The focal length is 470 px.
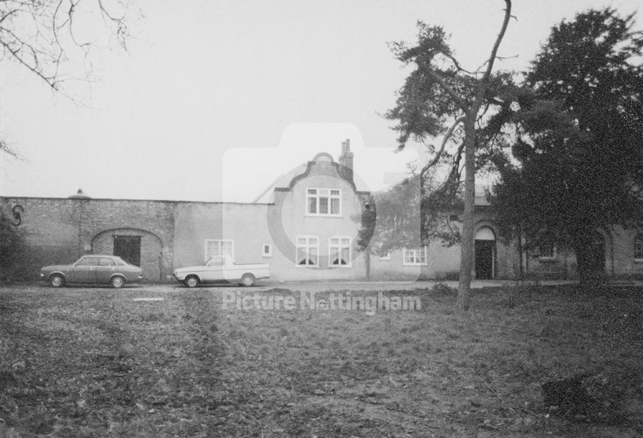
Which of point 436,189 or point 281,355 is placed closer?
point 281,355

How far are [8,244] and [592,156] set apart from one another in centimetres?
2708

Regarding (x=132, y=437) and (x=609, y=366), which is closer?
(x=132, y=437)

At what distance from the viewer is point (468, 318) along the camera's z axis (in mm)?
12953

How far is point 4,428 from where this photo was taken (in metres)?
4.11

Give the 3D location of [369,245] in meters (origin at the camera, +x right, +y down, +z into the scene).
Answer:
(2.25, 1.24, 21.91)

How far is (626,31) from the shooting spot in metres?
18.4

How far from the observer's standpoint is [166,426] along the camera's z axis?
4734 mm

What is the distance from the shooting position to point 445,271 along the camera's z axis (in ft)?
98.3

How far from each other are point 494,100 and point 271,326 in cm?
1181

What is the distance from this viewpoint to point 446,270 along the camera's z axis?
29984 mm

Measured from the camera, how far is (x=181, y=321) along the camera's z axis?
458 inches

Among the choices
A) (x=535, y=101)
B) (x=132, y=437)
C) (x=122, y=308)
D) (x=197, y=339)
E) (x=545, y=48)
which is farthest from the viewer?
(x=545, y=48)

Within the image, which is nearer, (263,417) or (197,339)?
(263,417)

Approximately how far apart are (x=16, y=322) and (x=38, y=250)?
17.6 meters

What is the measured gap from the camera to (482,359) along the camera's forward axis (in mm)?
8008

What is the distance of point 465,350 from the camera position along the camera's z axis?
28.7 feet

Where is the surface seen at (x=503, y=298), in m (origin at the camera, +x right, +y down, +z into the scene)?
(7.06, 3.08, 18.14)

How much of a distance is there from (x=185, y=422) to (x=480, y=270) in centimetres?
2773

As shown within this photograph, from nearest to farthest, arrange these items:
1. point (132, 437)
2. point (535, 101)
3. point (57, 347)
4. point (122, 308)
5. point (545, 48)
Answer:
point (132, 437) < point (57, 347) < point (122, 308) < point (535, 101) < point (545, 48)

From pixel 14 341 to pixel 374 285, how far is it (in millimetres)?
19202

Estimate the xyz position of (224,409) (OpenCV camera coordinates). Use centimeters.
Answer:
(-111, 218, 535)

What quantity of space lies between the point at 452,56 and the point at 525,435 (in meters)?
13.2
